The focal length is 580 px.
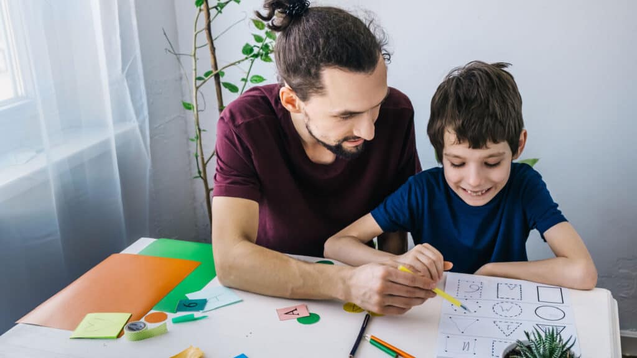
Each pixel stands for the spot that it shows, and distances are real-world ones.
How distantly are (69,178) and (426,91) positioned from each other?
1115mm

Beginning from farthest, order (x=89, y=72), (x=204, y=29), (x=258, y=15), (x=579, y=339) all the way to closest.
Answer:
(x=204, y=29), (x=89, y=72), (x=258, y=15), (x=579, y=339)

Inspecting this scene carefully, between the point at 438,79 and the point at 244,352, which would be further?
the point at 438,79

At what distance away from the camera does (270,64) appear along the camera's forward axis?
2039 mm

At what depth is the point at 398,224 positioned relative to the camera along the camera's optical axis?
4.38ft

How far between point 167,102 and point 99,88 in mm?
490

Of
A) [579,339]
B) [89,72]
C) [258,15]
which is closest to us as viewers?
[579,339]

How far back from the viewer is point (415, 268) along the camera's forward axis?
105 cm

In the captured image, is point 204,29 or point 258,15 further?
point 204,29

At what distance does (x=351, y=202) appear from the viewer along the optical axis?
1420 mm

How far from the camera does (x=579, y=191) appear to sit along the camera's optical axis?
188 cm

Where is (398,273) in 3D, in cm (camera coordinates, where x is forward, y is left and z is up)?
(102, -14, -17)

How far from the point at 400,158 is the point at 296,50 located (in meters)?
0.41

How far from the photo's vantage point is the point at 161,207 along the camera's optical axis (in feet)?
6.91

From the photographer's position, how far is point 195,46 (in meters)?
1.88

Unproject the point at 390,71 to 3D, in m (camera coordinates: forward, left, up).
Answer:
(1.91, -0.24, 0.36)

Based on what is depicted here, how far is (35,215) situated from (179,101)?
87cm

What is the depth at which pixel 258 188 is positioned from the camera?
51.3 inches

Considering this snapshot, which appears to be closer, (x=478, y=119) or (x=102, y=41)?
(x=478, y=119)

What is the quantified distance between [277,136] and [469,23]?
819 mm

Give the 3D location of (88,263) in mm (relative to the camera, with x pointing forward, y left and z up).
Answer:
(1600, 635, -232)

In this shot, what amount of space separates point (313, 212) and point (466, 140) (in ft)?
1.34

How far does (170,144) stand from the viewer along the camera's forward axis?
83.4 inches
